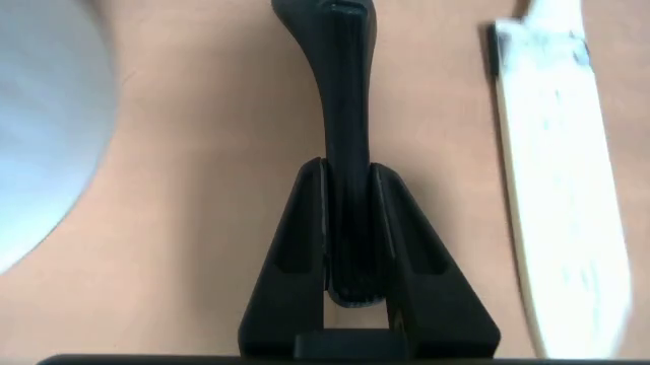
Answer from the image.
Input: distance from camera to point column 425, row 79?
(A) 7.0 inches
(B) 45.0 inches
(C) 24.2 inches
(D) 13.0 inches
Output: (A) 7.0 inches
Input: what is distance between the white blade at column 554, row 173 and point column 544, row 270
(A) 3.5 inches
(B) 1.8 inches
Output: (B) 1.8 inches
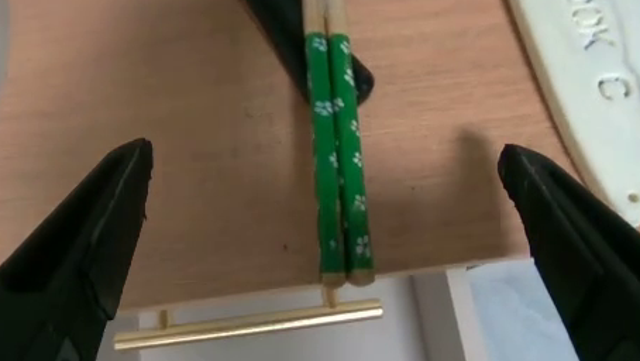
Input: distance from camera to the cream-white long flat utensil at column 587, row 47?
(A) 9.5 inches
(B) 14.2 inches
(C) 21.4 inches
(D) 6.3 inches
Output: (D) 6.3 inches
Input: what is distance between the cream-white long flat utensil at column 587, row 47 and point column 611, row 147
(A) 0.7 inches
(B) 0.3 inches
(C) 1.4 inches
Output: (C) 1.4 inches
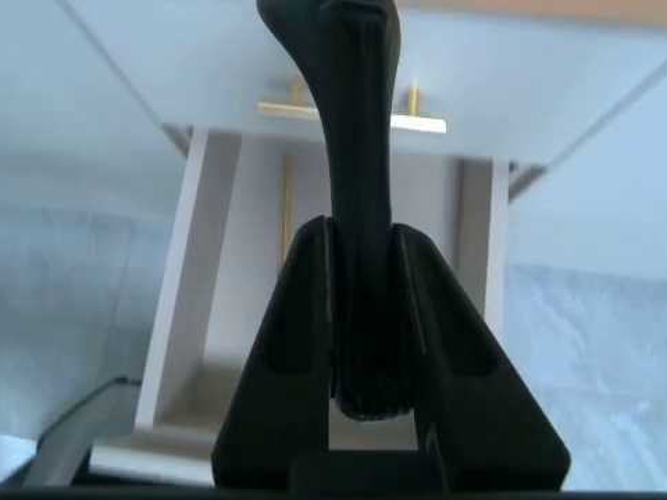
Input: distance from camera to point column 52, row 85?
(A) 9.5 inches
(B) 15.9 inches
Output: (B) 15.9 inches
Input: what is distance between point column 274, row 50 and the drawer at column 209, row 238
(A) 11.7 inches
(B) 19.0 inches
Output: (A) 11.7 inches
